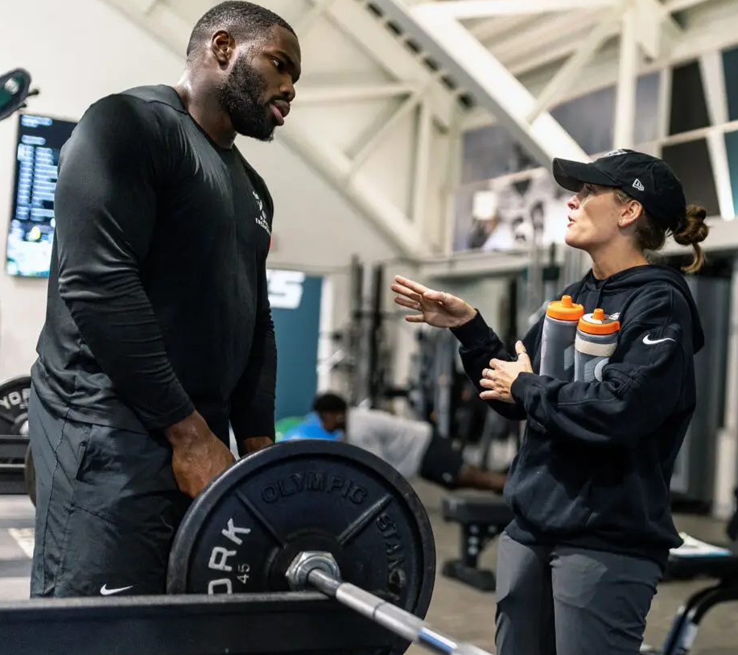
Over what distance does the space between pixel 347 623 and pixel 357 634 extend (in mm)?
22

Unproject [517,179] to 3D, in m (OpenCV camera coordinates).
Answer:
(1.43, -1.42, 9.03)

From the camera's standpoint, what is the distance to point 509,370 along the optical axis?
1.65 m

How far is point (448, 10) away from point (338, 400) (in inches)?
115

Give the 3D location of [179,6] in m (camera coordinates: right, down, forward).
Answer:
(-0.87, -1.47, 4.31)

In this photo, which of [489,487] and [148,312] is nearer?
[148,312]

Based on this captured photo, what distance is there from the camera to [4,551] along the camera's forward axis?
13.2ft

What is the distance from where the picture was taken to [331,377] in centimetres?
948

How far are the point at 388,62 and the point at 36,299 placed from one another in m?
8.30

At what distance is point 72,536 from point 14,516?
3819 mm

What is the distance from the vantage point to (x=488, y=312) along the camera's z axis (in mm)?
9261

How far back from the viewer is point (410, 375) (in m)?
9.05

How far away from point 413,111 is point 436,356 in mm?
2940

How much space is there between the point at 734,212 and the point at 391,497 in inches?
239

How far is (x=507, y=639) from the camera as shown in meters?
1.62

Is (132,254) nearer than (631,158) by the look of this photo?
Yes

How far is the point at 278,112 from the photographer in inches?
58.5

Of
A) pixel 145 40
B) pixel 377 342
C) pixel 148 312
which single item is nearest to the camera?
pixel 148 312

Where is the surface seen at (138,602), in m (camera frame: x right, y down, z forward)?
(-0.27, 0.32, 1.09)

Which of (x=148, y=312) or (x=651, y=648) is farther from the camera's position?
(x=651, y=648)

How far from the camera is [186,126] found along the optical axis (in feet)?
4.65

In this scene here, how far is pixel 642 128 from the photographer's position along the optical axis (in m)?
7.59

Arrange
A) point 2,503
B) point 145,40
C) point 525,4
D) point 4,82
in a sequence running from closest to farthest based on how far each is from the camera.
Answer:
1. point 4,82
2. point 145,40
3. point 2,503
4. point 525,4
